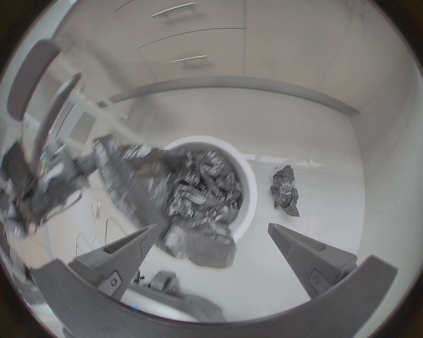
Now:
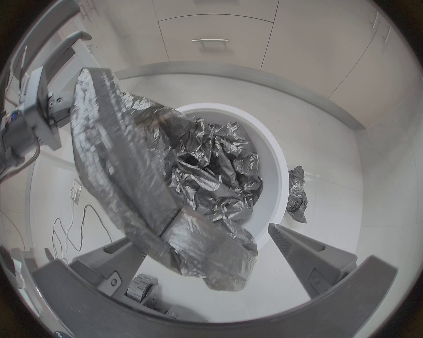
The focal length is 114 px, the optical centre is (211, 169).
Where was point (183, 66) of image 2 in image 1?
[172, 83]
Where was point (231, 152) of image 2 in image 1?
[211, 174]
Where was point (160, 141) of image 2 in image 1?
[161, 171]
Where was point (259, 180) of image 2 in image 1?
[237, 191]
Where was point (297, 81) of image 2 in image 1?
[281, 79]
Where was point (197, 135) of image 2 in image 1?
[186, 164]
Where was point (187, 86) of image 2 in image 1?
[179, 102]
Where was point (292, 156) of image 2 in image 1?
[285, 153]
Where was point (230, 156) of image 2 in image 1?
[212, 176]
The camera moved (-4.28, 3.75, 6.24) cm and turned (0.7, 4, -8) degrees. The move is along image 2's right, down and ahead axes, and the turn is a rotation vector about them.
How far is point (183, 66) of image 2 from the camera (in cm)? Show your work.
Same point in image 1: (172, 83)
Lens distortion: too large to triangulate
Estimated depth ≈ 50.5 cm
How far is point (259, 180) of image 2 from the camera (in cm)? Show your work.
Same point in image 1: (237, 191)
Lens distortion: small
Corrected for the turn = (237, 191) rotated by (-0.7, -4, 8) degrees = (225, 195)
Disparity in x = 225 - 259 = -34 px
Pixels from centre = 225 - 211 = 14 px
Depth = (focal length × move right - pixels from centre × move ahead) / disparity = (114 × (-4.28) - 14 × 6.24) / (-34) = (-487.92 - 87.36) / (-34) = -575.28 / (-34) = 16.9 cm
